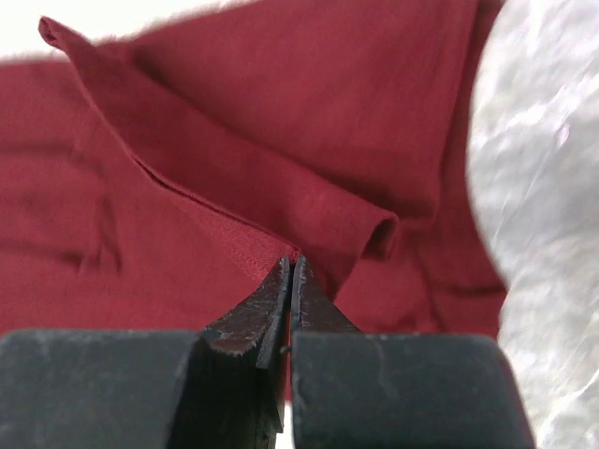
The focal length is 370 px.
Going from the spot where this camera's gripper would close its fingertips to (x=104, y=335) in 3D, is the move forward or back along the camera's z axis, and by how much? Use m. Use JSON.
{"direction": "back", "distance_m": 0.115}

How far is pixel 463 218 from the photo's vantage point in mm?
213

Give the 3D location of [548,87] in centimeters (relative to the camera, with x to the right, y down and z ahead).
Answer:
(12.8, -7.2, 19.3)

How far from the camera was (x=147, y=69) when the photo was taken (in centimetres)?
22.0

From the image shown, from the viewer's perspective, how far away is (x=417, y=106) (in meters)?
0.20

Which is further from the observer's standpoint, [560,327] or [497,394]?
[560,327]

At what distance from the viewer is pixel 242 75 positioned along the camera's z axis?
0.21m

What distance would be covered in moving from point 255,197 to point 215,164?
31 millimetres

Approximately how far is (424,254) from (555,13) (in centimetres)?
14.2

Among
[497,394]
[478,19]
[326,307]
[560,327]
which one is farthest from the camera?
[560,327]

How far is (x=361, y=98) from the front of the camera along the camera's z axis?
0.21m

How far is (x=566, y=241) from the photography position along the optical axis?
8.18 inches

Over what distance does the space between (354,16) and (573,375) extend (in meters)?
0.25

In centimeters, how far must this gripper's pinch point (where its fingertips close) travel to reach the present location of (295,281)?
3.2

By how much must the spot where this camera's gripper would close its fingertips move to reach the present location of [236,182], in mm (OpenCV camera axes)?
(-35, -41, 59)

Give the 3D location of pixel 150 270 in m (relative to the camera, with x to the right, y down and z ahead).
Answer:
(-0.104, 0.032, 0.244)

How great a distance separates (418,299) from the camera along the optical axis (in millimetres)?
221

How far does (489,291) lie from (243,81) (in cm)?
19.1

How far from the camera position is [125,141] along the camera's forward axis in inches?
7.85

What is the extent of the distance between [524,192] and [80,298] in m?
0.29

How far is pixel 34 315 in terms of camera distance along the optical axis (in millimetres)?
265

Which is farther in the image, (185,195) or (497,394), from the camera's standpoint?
(185,195)

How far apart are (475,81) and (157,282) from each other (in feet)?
0.75

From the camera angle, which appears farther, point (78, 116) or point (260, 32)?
point (78, 116)

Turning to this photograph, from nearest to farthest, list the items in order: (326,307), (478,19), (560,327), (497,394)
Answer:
(497,394) → (326,307) → (478,19) → (560,327)

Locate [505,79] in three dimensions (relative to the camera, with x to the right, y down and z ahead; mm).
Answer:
(107, -76, 195)

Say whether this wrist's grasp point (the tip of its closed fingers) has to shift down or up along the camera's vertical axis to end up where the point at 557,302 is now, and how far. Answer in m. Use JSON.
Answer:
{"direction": "down", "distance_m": 0.029}
